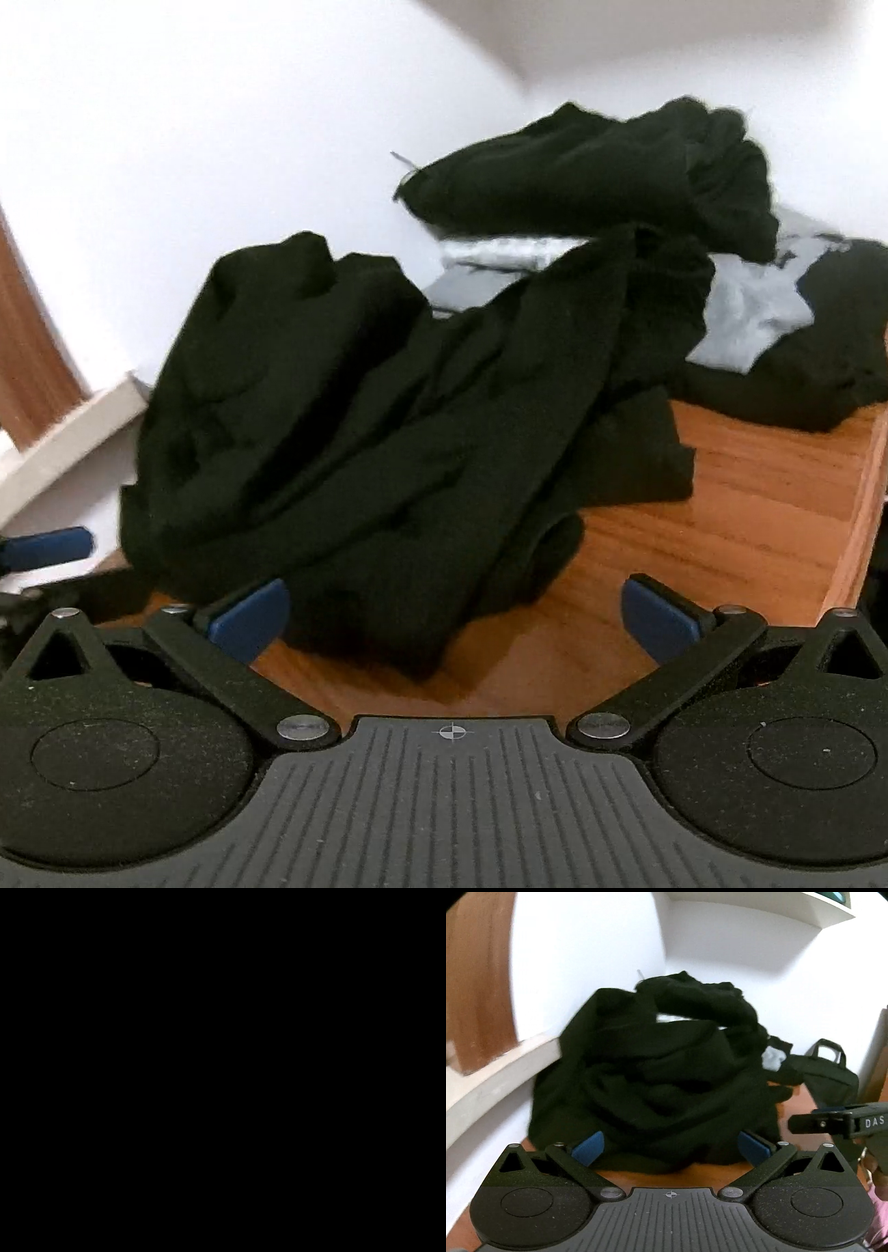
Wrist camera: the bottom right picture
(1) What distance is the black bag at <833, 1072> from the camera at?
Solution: Estimated at 23.2 inches.
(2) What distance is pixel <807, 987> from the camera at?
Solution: Estimated at 21.5 inches.
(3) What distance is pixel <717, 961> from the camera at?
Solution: Estimated at 23.1 inches.
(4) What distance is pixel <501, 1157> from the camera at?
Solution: Estimated at 2.5 inches.
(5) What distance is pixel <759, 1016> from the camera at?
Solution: Estimated at 25.5 inches.
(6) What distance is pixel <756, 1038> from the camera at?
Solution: Estimated at 15.3 inches.
